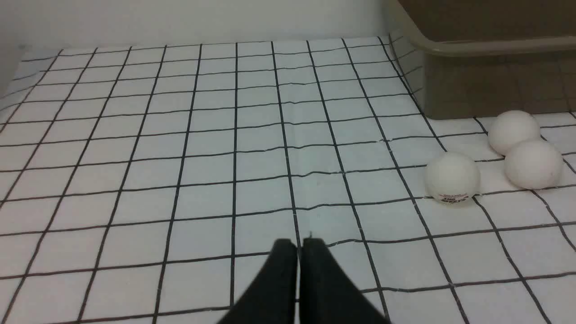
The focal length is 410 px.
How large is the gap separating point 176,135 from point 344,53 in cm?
26.5

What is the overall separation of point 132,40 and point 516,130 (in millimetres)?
511

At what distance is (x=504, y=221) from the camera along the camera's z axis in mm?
329

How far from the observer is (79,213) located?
1.157ft

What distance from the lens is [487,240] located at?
31.6 centimetres

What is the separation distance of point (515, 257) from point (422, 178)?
0.322 ft

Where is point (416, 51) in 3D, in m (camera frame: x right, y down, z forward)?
(0.124, -0.113, 0.398)

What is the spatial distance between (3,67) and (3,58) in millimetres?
19

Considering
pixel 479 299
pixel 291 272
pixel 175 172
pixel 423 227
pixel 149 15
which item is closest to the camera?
pixel 291 272

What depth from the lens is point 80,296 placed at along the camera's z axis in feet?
0.961

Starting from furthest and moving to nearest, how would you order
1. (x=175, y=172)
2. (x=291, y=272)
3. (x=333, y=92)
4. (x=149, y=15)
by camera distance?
(x=149, y=15) → (x=333, y=92) → (x=175, y=172) → (x=291, y=272)

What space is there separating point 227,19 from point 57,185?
1.070 feet

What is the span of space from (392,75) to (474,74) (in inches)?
5.74

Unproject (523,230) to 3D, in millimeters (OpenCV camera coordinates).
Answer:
(185, 50, 322)

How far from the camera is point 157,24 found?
58.0cm

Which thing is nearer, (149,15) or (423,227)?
(423,227)

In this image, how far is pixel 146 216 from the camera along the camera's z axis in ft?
1.143

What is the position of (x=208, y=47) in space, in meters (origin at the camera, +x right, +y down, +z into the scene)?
(-0.116, -0.172, 0.586)

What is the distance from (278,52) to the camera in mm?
569

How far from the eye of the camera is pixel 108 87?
0.513 metres

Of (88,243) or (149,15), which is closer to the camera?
(88,243)

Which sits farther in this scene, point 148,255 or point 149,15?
point 149,15

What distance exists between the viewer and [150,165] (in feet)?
1.307
